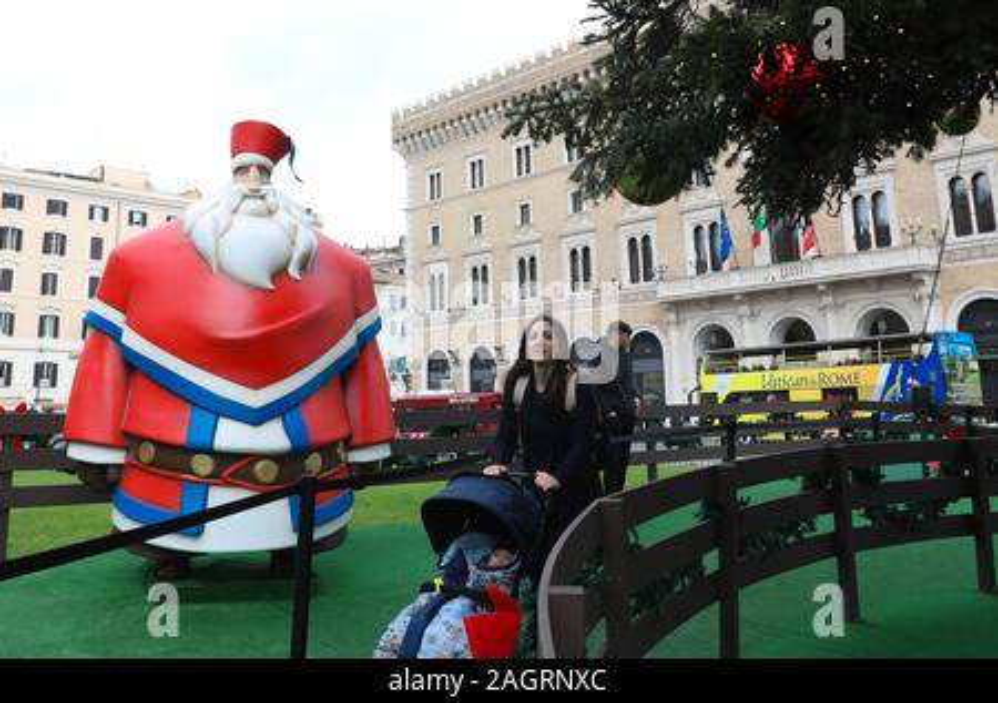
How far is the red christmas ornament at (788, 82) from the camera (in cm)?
316.0
